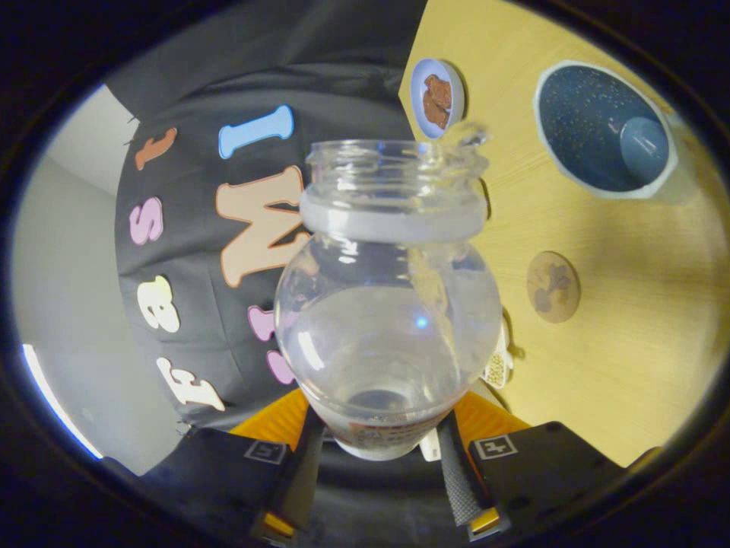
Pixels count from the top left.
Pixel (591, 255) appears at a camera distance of 161 millimeters.
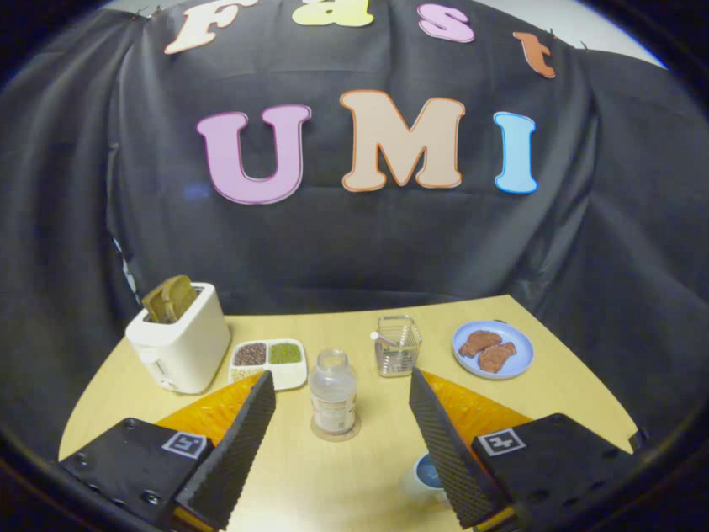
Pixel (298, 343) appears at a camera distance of 546 millimeters.
